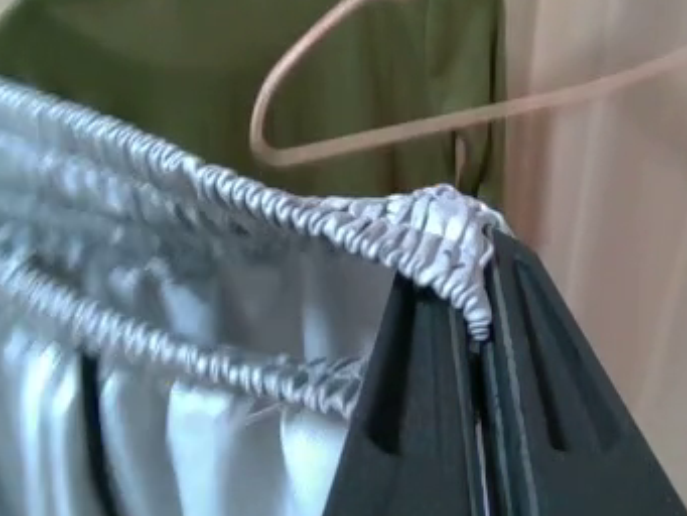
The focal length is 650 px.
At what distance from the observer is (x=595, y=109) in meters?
0.618

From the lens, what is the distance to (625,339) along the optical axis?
0.704 m

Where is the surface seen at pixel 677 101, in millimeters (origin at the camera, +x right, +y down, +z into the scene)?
(311, -145, 577)

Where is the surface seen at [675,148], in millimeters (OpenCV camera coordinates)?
(319, -105, 595)

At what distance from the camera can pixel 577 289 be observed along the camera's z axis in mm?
710

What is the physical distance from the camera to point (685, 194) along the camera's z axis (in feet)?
1.992

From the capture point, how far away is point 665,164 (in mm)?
605

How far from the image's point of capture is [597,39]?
590 millimetres

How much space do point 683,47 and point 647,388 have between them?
0.377 m

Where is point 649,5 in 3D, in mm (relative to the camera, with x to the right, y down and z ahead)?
(272, -224, 556)

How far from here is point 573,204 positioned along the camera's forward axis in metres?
0.671

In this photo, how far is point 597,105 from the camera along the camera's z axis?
24.24 inches

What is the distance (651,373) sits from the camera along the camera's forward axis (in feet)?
2.310
